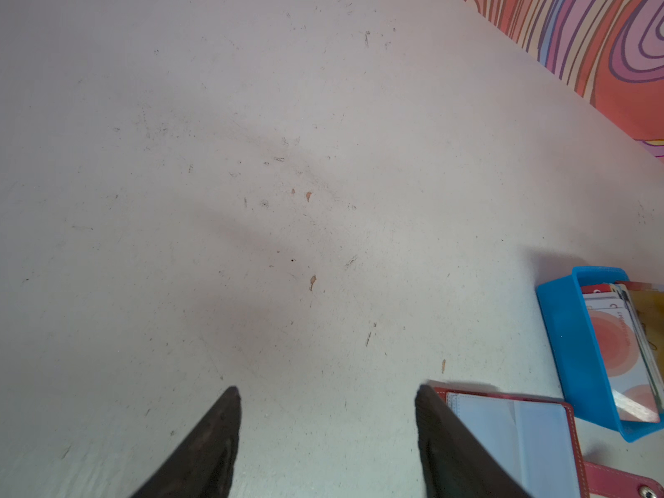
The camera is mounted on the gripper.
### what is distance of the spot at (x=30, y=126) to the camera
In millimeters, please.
It's 160 mm away.

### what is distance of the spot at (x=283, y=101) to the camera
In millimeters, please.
It's 233 mm away.

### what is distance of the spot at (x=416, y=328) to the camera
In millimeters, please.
It's 221 mm away.

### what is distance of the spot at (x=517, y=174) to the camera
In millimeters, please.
It's 336 mm away.

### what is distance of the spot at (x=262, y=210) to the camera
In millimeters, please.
It's 200 mm away.

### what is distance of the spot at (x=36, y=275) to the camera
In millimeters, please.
It's 143 mm away.

